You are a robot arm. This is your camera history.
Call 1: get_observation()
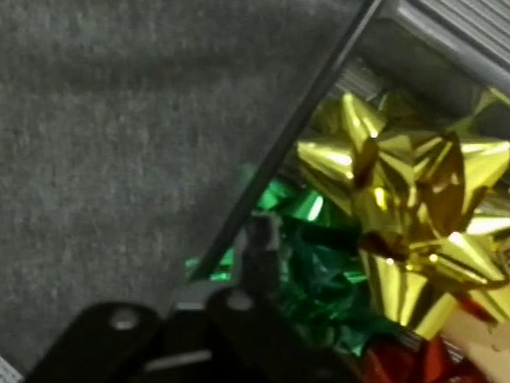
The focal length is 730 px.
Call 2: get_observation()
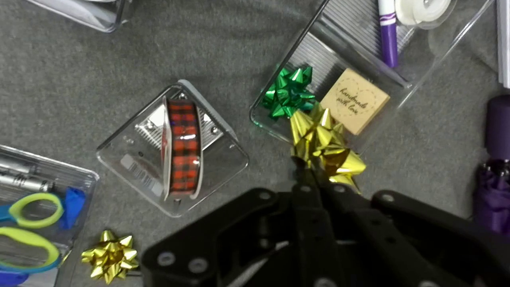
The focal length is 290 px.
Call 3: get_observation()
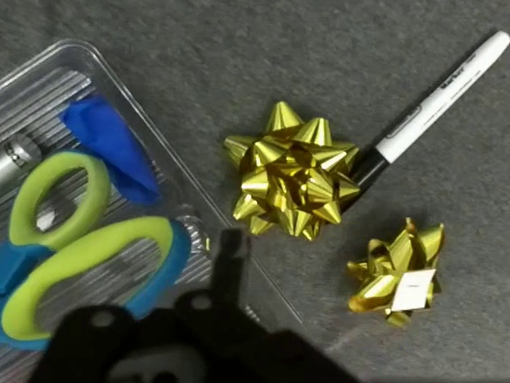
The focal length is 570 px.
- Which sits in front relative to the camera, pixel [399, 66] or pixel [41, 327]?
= pixel [41, 327]
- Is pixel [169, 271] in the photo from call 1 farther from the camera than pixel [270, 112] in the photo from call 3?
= Nope
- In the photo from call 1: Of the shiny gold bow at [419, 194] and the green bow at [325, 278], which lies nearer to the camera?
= shiny gold bow
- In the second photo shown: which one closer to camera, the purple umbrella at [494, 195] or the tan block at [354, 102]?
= tan block
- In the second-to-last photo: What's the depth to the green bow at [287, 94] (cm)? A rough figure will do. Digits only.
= 31
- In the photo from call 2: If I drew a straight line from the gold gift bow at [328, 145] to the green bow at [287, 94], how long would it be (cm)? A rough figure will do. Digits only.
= 16
